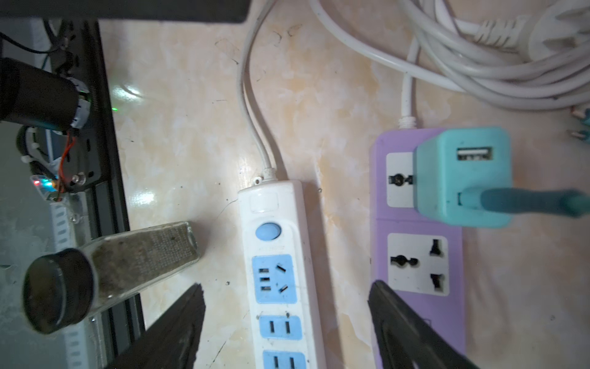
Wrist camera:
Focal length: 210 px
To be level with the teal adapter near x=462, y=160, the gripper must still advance 19 millimeters.
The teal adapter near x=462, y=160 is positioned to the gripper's right.
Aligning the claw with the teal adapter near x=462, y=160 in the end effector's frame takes 77 millimeters right and 53 millimeters up.
